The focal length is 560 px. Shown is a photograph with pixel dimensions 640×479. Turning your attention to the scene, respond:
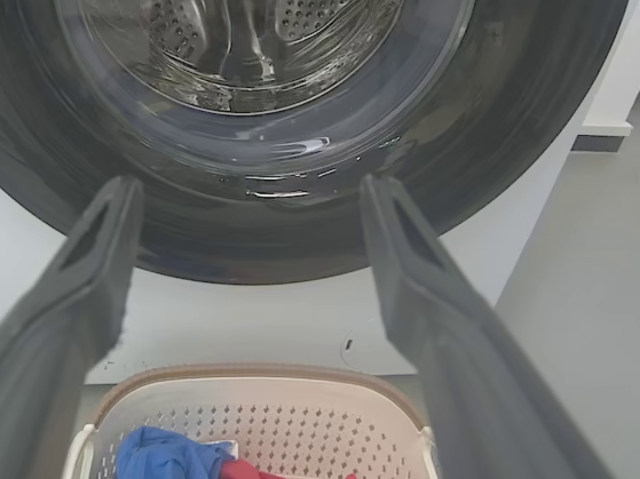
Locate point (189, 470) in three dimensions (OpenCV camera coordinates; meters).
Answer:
(-0.104, 0.181, 0.460)

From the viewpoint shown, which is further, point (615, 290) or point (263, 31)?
point (615, 290)

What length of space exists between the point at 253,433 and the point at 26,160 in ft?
1.145

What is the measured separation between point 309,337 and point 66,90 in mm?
377

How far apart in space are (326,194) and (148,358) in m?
0.292

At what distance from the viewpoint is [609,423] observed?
2.542 ft

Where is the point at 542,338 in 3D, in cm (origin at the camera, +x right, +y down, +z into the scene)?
(31.5, 14.0, 86.7)

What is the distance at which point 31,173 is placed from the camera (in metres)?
0.405

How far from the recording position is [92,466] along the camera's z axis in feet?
1.503

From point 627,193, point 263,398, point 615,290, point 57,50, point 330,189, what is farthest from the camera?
point 627,193

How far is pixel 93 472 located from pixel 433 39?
0.442m

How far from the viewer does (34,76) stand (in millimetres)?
375

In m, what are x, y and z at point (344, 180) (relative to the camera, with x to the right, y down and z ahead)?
(0.019, -0.050, 0.473)

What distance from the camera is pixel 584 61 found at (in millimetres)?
415

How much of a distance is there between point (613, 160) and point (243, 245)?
1139mm

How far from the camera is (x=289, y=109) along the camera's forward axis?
49.4 centimetres

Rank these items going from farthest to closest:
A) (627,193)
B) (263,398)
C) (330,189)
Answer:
1. (627,193)
2. (263,398)
3. (330,189)

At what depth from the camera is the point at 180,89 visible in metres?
0.459

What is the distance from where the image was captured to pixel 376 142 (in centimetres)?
47.1

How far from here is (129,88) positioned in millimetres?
441

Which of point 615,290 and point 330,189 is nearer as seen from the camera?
point 330,189

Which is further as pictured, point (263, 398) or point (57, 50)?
point (263, 398)

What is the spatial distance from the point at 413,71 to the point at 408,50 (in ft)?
0.059
